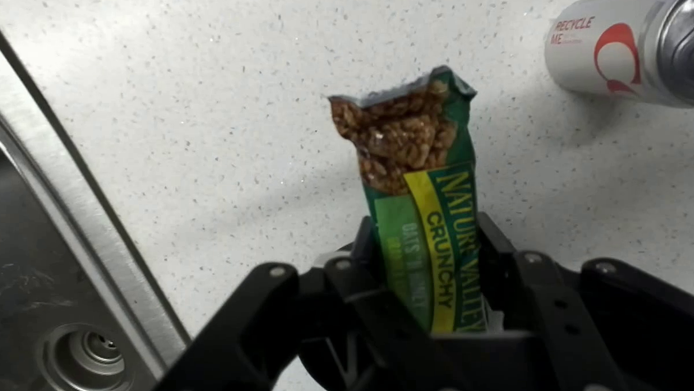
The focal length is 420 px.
Estimate the depth separation of the spot at (145, 60) relative to the green packet at (420, 205). (Unit: cm) Reply in plain English.
Answer:
My estimate is 13.1 cm.
Estimate the depth separation of the spot at (488, 179) relative to the spot at (365, 189). (Unit: cm) Reply in plain English.
Answer:
My estimate is 14.9 cm.
Estimate the depth separation of the spot at (210, 189) relative to the spot at (569, 304). (Unit: cm) Reply in plain English.
Answer:
My estimate is 20.5 cm.
Find the real distance, not the image one, between the spot at (210, 189) and the green packet at (420, 205). (Unit: cm) Reply in plain English.
Answer:
About 20.0 cm apart.
What's the distance from my viewpoint to the spot at (326, 54) in cm? Reply in plain English.
Answer:
27.1 cm from the camera.
depth from camera for the spot at (44, 110)
(Unit: cm) Reply in plain English.
Answer:
28.2 cm.
